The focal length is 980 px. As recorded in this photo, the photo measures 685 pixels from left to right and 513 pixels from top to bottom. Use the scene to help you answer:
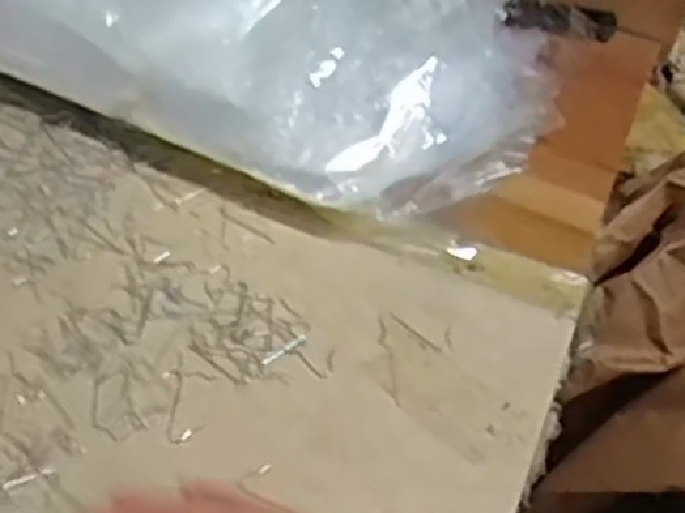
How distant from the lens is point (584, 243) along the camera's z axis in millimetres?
519

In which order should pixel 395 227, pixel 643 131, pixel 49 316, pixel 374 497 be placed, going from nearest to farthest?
pixel 374 497
pixel 49 316
pixel 395 227
pixel 643 131

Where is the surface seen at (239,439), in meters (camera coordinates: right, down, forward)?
(-0.044, 0.079, 0.414)

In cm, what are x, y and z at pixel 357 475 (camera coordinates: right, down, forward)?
(0.6, 9.3, 40.7)

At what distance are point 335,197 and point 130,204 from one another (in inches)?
4.07

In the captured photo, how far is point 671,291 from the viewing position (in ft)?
1.82

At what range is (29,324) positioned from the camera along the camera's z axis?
441 millimetres

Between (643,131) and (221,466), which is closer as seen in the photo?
(221,466)

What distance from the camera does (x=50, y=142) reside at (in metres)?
0.51

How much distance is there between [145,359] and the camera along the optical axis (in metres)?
0.44

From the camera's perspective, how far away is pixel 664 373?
1.829 feet

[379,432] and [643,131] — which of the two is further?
[643,131]

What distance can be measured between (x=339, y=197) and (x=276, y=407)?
0.11 m

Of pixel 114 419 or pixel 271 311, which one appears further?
pixel 271 311

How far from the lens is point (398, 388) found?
440 mm

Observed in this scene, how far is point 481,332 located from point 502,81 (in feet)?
0.49

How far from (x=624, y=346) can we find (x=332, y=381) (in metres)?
0.20

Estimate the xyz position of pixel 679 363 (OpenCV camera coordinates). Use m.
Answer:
(0.188, 0.061, 0.552)

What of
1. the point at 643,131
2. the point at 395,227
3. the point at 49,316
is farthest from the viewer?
the point at 643,131

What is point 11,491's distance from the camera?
38.7 cm

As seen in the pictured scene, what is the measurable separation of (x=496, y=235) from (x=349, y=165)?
0.09m

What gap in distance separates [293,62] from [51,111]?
13.4 cm

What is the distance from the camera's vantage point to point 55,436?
0.41m
